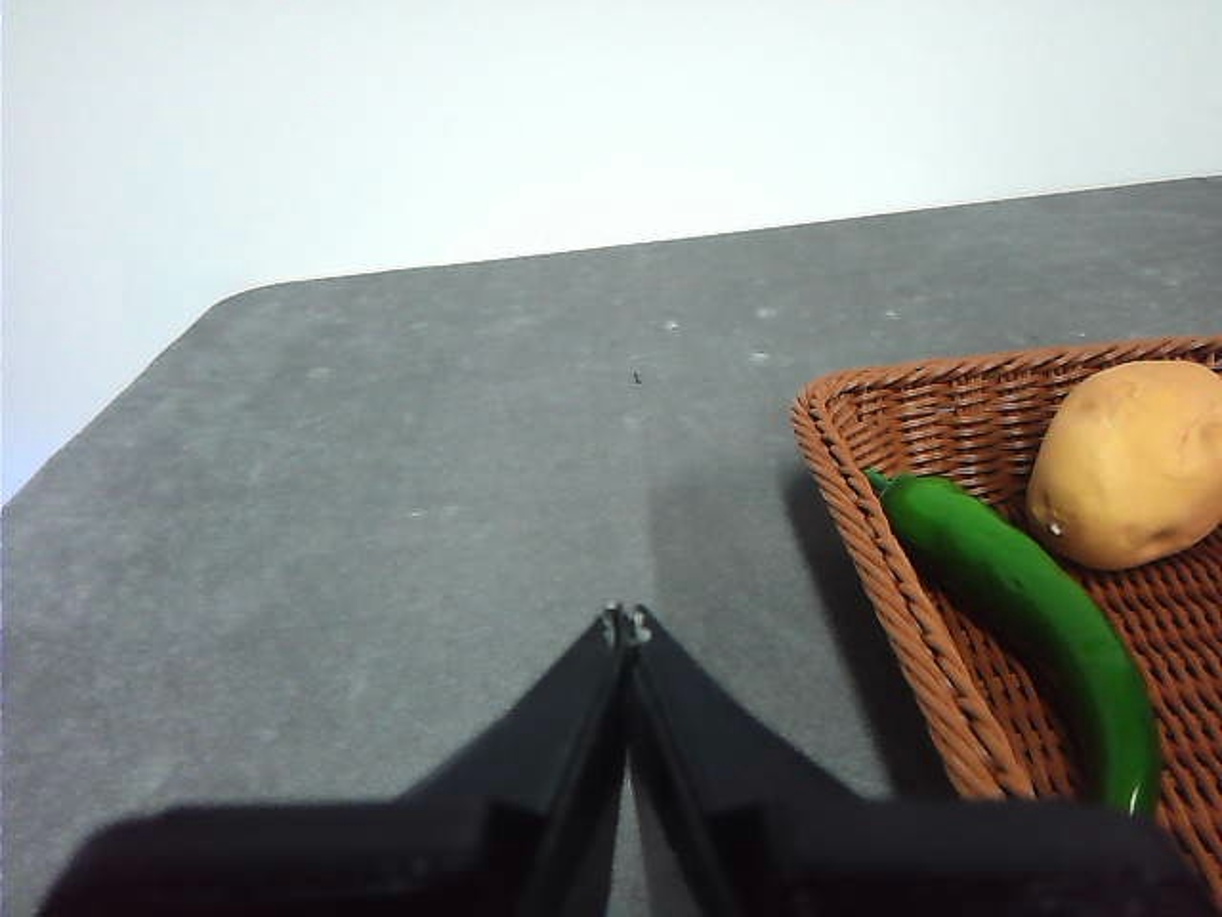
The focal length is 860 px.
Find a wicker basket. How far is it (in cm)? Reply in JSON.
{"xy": [860, 480], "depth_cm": 29.2}
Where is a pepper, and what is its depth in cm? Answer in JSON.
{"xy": [1032, 602], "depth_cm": 26.3}
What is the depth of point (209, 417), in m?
0.531
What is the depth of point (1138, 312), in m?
0.527
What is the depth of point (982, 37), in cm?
69.0
